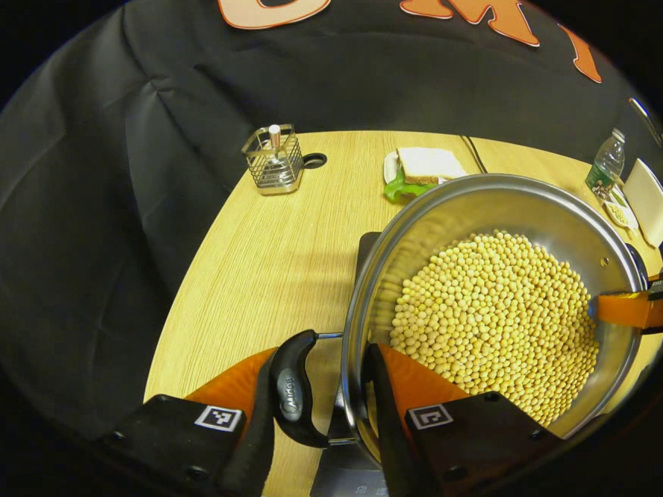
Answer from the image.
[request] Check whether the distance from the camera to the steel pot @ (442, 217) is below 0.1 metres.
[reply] No.
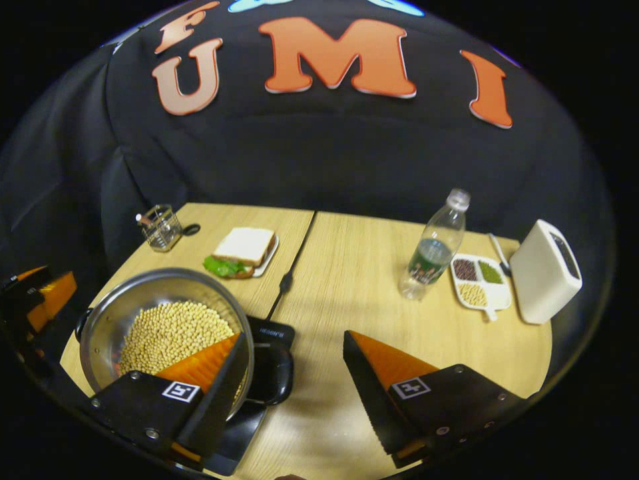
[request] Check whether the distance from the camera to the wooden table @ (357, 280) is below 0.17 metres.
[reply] No.
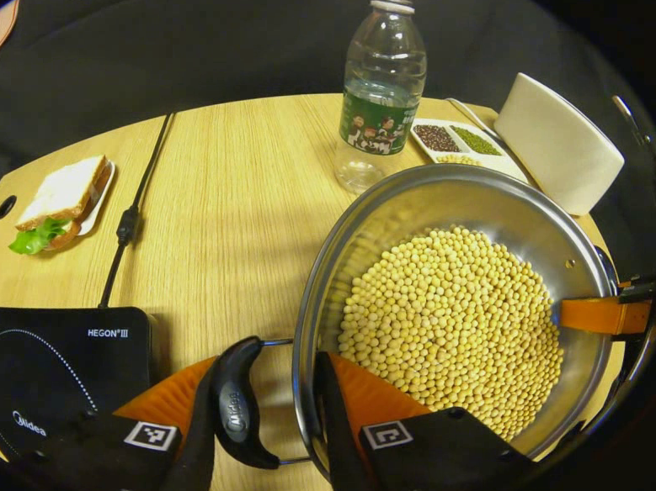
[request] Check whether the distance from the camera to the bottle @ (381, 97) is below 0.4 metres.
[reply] Yes.
